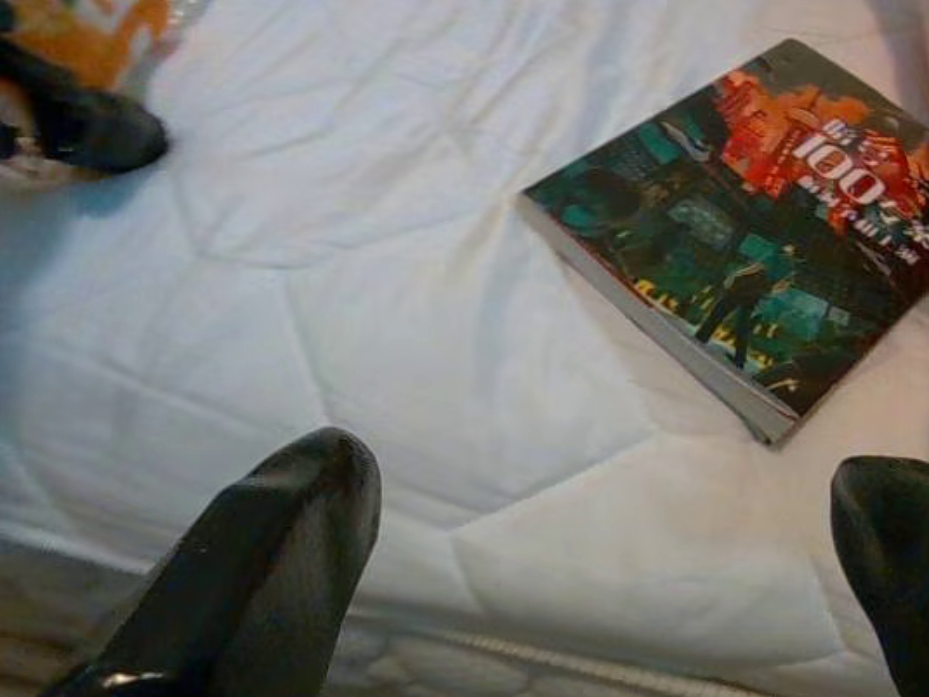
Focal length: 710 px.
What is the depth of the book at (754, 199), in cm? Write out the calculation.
Actual size ≈ 13.8 cm
Edge pixels: (662, 110), (888, 329)
Apparent size = √((888 − 662)² + (329 − 110)²) = 315 px
Distance from the camera = focal length × actual size / apparent size = 710 × 13.8 / 315 = 31.1 cm
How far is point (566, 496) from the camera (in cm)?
25.2
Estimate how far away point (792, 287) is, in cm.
27.7
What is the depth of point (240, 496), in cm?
7.4
